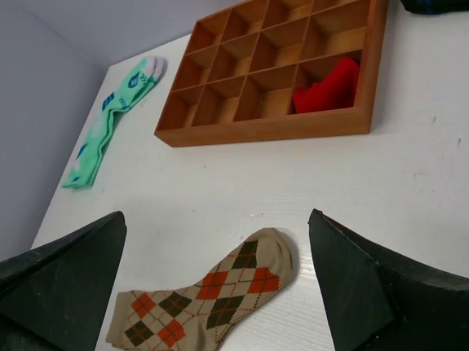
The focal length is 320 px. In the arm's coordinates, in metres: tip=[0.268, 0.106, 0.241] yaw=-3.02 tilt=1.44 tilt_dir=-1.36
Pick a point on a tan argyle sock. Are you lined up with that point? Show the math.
Tan argyle sock: pixel (186, 321)
Going straight down, the gripper lands at: (362, 296)
Offset right in the picture: about -0.219 m
Offset up in the picture: about -0.010 m
Picture right, in the arm's axes = (cos(yaw), sin(yaw)) = (cos(-3.02), sin(-3.02)) = (-0.993, -0.121)
Picture up, in the arm's axes = (-sin(yaw), cos(yaw)) = (0.121, -0.993)
Move = offset right * picture right + offset up * picture up = -0.219 * (-0.993, -0.121) + (-0.010) * (0.121, -0.993) = (0.216, 0.036) m
Target = tip + move = (0.268, 0.106) + (0.216, 0.036) = (0.484, 0.142) m
Distance to move = sqrt(0.216^2 + 0.036^2) = 0.219 m
Lined up (within 0.02 m)? 0.219 >= 0.02, so no
